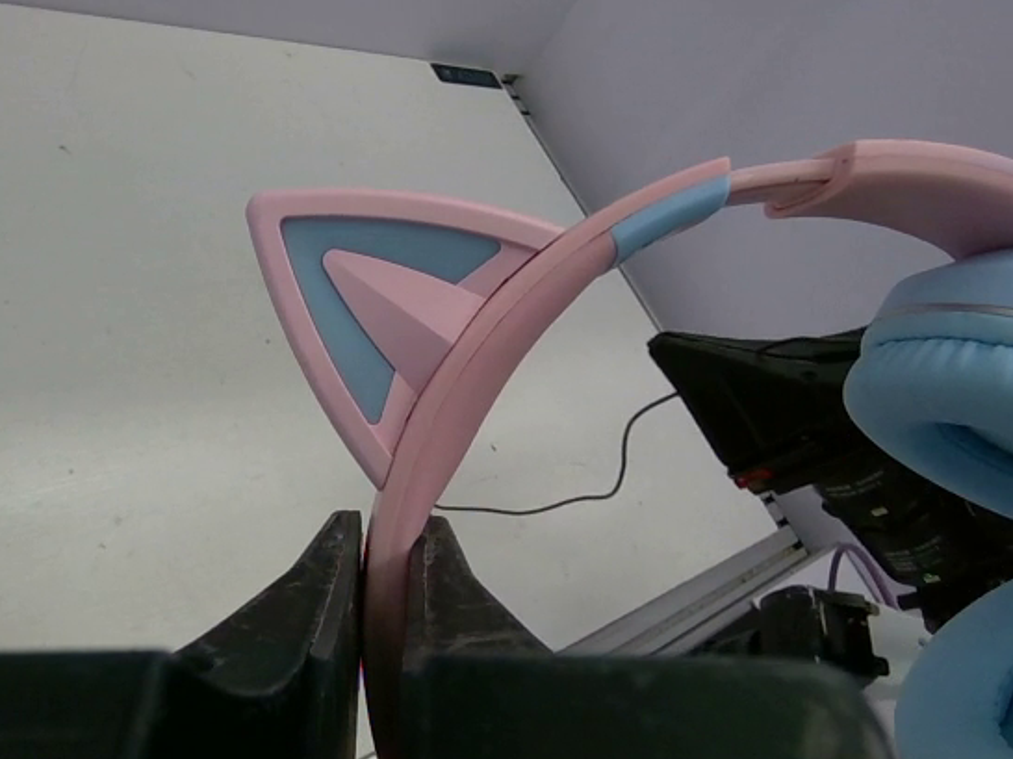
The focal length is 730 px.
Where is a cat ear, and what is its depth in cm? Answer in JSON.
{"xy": [379, 275], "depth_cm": 12.1}
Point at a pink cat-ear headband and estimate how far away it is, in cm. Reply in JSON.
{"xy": [410, 297], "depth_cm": 12.1}
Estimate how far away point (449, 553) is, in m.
0.116
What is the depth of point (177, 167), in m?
0.638
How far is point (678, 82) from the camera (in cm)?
85.7
